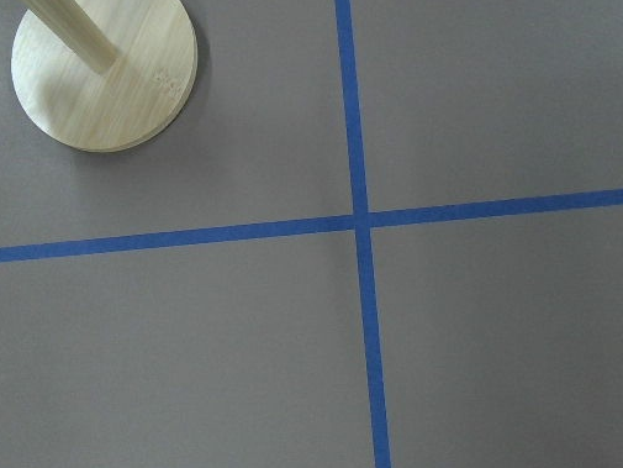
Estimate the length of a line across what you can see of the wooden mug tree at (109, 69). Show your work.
Physical size ≈ 12.7 cm
Edge pixels: (12, 69), (195, 69)
Size in pixels = 195 − 12 = 183 px
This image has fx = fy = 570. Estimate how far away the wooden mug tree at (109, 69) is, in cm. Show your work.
Depth = focal length × physical size ÷ size in pixels = 570 × 12.7 ÷ 183 = 39.6 cm
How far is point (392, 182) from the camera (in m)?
0.377
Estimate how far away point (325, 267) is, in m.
0.378
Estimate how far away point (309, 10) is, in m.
0.386
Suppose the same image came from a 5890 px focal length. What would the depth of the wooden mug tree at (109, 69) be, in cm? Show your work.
Depth = focal length × physical size ÷ size in pixels = 5890 × 12.7 ÷ 183 = 408.8 cm
